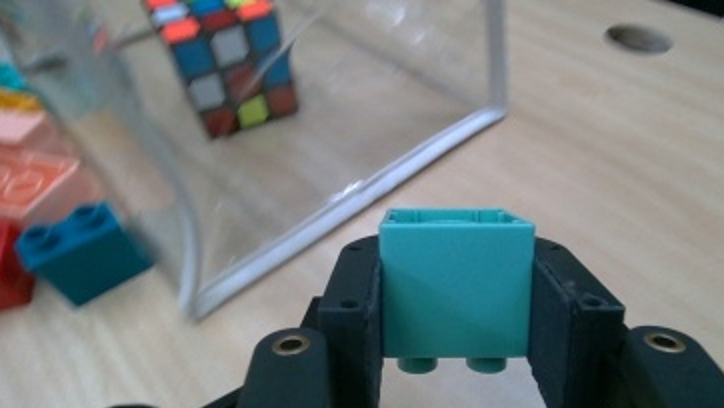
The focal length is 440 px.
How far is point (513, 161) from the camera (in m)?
0.236
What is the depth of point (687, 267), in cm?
19.3
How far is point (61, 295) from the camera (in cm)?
16.4
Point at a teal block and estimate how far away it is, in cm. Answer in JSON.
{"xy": [457, 255], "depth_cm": 8.9}
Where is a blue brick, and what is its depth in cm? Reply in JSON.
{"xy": [79, 253], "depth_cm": 15.9}
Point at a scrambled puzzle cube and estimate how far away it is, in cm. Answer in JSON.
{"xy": [221, 35], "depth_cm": 20.7}
